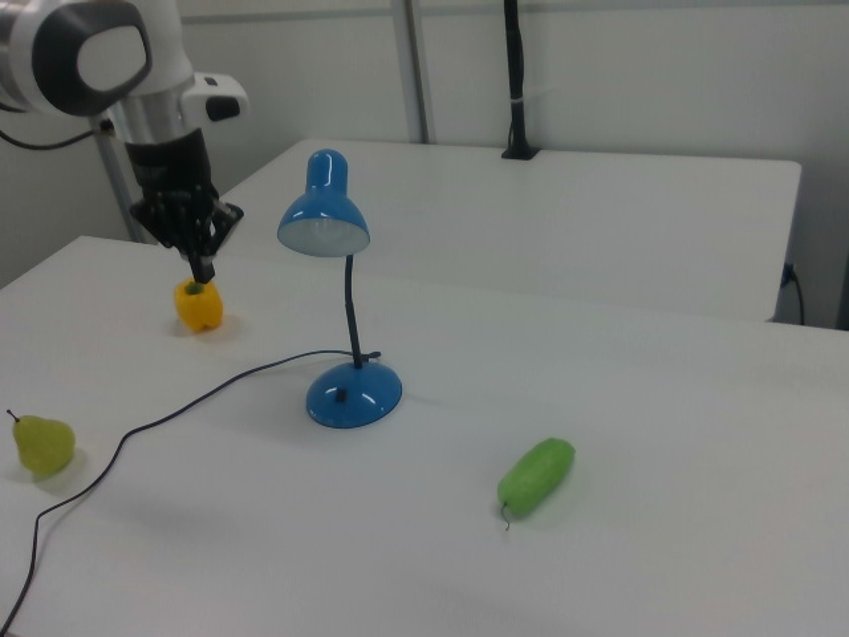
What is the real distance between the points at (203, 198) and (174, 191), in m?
0.031
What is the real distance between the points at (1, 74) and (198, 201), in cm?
22.2
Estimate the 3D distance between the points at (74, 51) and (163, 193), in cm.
18.9
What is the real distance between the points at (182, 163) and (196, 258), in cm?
12.3
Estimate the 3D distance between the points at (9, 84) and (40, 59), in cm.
4.3
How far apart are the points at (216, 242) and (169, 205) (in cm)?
6.1
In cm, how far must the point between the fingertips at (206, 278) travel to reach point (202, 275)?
1.7
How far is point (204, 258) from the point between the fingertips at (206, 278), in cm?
3.6
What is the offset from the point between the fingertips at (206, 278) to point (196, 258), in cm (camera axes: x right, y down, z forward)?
-0.2, -2.0, -3.1
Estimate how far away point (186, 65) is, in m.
0.758
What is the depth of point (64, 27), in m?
0.627
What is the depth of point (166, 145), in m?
0.792
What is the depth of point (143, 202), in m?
0.860
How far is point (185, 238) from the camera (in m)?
0.864
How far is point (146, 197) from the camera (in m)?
0.845
